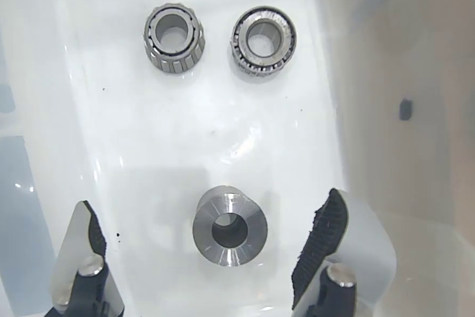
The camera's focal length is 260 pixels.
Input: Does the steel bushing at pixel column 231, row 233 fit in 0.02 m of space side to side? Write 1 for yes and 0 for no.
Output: 0
